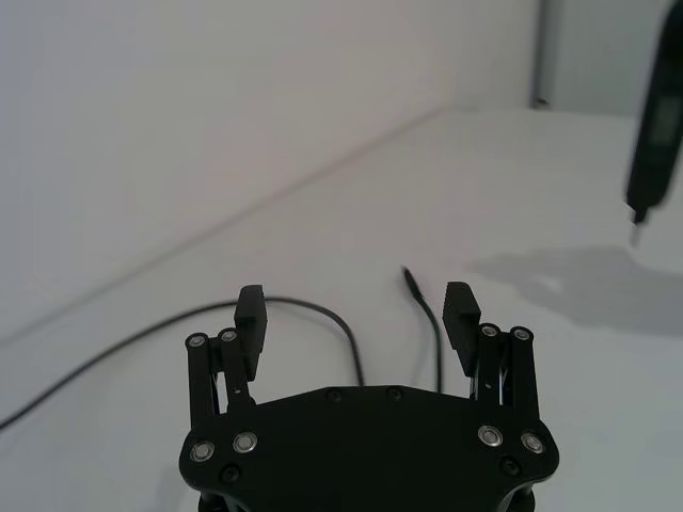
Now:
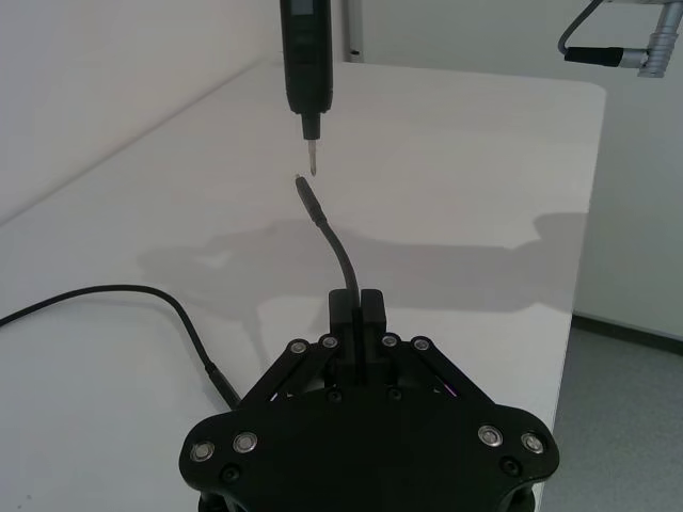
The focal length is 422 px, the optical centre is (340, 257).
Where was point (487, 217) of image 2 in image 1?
out of view
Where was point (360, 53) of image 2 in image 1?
[548, 102]
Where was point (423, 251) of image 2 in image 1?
[619, 302]
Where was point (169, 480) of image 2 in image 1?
hidden
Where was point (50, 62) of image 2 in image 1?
[277, 106]
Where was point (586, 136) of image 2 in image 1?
out of view
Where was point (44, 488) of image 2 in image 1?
hidden
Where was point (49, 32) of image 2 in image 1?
[280, 83]
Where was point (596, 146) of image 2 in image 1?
out of view
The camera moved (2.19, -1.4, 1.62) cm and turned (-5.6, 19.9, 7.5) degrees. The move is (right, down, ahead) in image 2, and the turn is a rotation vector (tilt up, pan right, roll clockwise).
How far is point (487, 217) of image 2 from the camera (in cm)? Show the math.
In image 1: out of view, so can't triangulate
Depth ≈ 36.7 cm
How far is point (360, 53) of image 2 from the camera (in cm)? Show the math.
In image 1: (548, 102)
Lens distortion: small
Corrected for the turn = (548, 102) rotated by (5.6, -19.9, -7.5) degrees = (369, 55)
Parallax in x = 369 - 360 = 9 px, too small to triangulate
Depth ≈ 87.9 cm
